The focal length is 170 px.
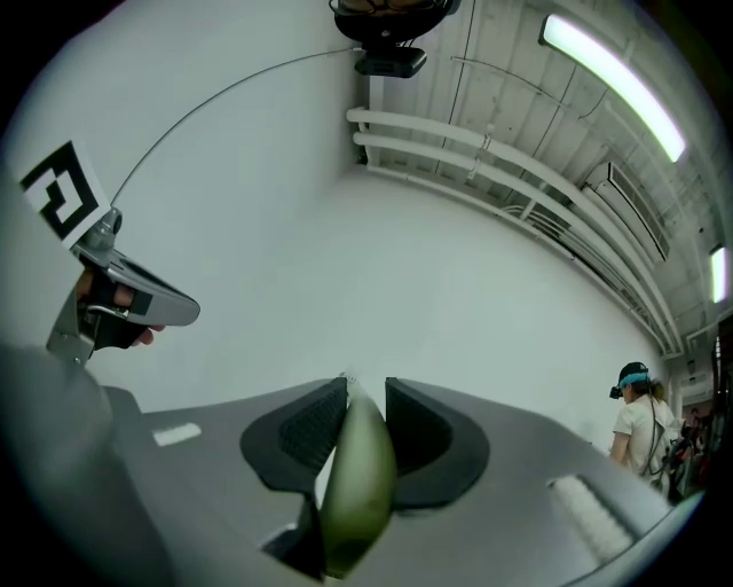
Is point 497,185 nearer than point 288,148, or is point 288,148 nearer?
point 288,148

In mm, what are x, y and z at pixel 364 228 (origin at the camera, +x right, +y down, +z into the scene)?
(-11, -404, 1045)

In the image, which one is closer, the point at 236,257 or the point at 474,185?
the point at 236,257

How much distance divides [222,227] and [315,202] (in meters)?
0.729

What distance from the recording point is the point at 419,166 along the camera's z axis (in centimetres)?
141.9

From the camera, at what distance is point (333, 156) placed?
109.2 cm

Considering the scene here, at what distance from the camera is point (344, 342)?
0.752 meters

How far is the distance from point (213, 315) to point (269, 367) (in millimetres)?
388

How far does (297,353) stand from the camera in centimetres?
72.5

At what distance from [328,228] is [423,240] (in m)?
0.599

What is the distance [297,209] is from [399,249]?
0.697m

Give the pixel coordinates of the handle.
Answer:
(357, 483)

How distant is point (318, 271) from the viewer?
35.79 inches

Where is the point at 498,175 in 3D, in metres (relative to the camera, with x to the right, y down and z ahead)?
(0.904, -0.803, 0.877)

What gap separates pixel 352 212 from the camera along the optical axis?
1112 mm

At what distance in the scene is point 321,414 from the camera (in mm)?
77

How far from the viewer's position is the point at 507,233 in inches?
42.83
